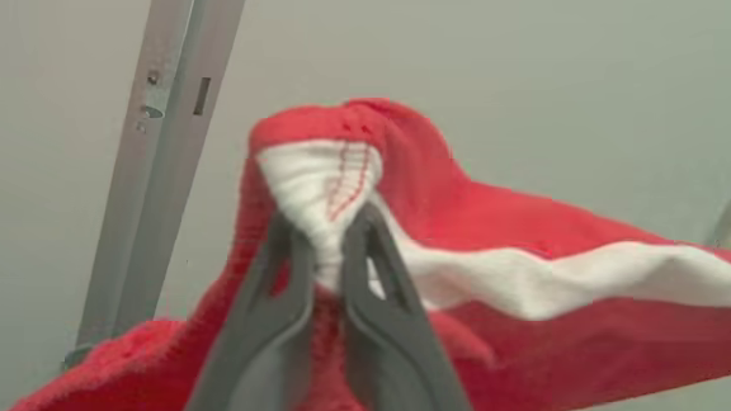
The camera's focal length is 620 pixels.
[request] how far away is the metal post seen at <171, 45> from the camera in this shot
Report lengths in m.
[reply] Maybe 0.526 m.
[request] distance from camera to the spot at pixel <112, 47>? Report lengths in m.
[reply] It's about 0.497 m away.
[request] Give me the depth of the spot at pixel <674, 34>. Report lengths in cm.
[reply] About 90.4 cm.
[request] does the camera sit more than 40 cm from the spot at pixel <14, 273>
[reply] yes
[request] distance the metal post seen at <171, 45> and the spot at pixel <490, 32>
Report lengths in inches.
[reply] About 14.8 in, straight-line.
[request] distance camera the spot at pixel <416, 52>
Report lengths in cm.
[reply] I'd say 68.3 cm.
